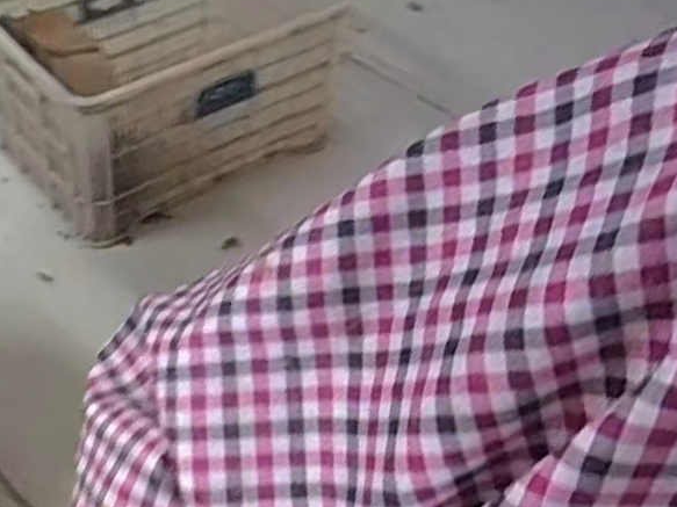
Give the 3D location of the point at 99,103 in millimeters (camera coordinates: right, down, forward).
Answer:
(-374, -234, 1277)

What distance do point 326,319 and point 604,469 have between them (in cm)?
8.4

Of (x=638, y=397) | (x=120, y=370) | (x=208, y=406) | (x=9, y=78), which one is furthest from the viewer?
(x=9, y=78)

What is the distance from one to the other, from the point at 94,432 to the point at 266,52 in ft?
4.00

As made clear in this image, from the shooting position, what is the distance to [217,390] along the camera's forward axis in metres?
0.24

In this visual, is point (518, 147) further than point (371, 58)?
No

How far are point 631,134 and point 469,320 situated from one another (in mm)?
50

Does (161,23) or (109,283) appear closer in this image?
(109,283)

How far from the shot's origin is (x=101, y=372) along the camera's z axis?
303mm

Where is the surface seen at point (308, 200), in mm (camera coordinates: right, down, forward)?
(-70, -103, 1684)

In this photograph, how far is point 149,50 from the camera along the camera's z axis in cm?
172.6

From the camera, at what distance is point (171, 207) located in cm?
147.5

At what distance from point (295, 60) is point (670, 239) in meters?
1.36

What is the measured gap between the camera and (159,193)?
1.44 metres

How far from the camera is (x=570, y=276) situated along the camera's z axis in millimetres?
185

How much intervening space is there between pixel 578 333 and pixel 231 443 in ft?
0.34

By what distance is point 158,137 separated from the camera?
138.9cm

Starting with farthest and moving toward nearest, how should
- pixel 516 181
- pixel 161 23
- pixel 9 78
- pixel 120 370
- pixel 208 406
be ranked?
1. pixel 161 23
2. pixel 9 78
3. pixel 120 370
4. pixel 208 406
5. pixel 516 181

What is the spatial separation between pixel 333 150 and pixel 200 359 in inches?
57.84

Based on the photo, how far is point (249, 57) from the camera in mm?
1412

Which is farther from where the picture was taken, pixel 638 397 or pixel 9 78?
pixel 9 78

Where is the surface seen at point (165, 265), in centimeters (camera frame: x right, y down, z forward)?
(-32.1, 1.9, 150.7)

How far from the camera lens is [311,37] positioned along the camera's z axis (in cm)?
147.0
